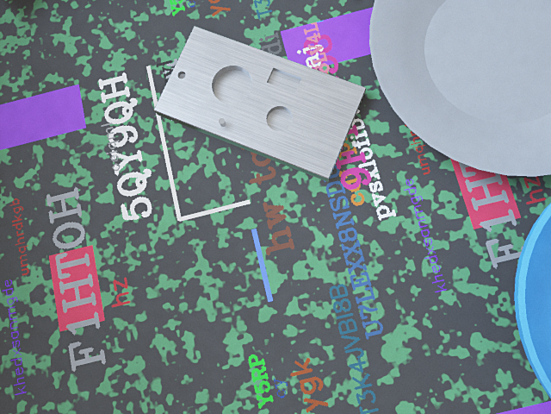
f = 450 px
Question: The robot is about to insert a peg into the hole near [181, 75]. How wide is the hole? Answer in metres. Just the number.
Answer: 0.006

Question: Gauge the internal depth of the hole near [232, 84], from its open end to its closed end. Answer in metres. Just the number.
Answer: 0.007

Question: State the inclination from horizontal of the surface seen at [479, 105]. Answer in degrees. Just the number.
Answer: 0

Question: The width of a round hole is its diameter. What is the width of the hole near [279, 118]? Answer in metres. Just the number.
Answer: 0.019

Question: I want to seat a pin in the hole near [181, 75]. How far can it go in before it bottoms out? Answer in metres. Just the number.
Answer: 0.004

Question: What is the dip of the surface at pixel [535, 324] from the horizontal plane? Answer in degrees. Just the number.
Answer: 41

